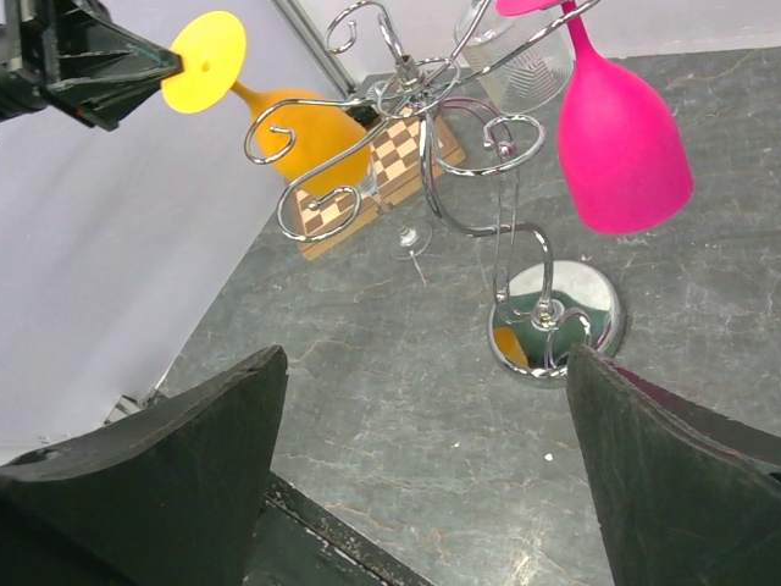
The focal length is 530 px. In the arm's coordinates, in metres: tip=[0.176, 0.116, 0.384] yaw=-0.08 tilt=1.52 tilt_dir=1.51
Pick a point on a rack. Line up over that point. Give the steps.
Rack: pixel (574, 316)
Going straight down, the gripper lands at: (643, 559)
Offset right in the picture ≈ -0.014 m
Offset up in the picture ≈ 0.226 m
Picture right, in the arm's axes = (cos(yaw), sin(yaw)) = (cos(-0.08), sin(-0.08)) = (0.997, -0.080)
Picture up, in the arm's axes = (-sin(yaw), cos(yaw)) = (0.080, 0.997)
Move = offset right * picture right + offset up * picture up = -0.014 * (0.997, -0.080) + 0.226 * (0.080, 0.997) = (0.004, 0.226) m
Target = tip + move = (0.176, 0.116) + (0.004, 0.226) = (0.180, 0.342) m
Distance to move = sqrt(0.004^2 + 0.226^2) = 0.226 m
Already lined up (within 0.02 m)? 0.226 >= 0.02, so no
